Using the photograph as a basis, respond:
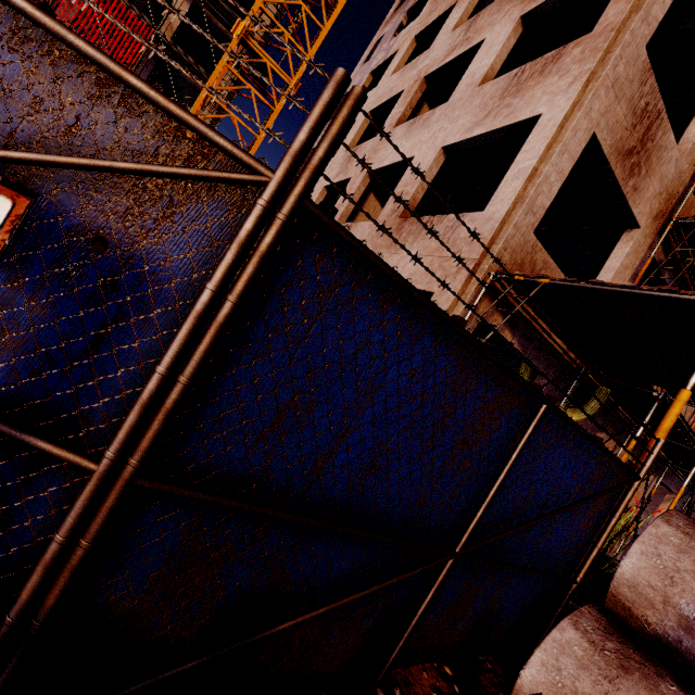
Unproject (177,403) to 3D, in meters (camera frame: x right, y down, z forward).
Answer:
(-0.57, 0.19, 1.17)

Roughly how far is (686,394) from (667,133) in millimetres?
7366

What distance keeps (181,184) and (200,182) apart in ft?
0.20

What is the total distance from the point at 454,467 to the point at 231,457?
1.30 metres

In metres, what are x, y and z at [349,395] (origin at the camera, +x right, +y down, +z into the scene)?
(0.01, 0.22, 1.57)

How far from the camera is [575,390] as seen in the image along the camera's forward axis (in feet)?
27.8

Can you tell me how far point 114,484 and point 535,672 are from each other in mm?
3251

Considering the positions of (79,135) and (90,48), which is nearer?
(90,48)

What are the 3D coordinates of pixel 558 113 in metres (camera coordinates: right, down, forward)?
(3.84, -4.25, 6.31)

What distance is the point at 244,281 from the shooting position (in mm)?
1164

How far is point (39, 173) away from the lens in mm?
1100

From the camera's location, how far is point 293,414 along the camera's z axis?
4.83 feet

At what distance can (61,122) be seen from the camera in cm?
109

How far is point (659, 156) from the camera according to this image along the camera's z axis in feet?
24.6

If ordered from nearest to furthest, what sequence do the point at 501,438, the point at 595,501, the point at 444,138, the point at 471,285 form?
the point at 501,438 < the point at 595,501 < the point at 471,285 < the point at 444,138

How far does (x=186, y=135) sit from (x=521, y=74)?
9.66 meters

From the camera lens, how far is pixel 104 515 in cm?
117

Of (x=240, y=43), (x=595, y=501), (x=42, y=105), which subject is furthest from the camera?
(x=240, y=43)

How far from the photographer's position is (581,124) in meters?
6.23

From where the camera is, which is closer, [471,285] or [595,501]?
[595,501]

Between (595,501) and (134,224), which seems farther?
(595,501)

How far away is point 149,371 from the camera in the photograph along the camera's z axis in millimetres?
1225

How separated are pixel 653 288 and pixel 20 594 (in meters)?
5.55
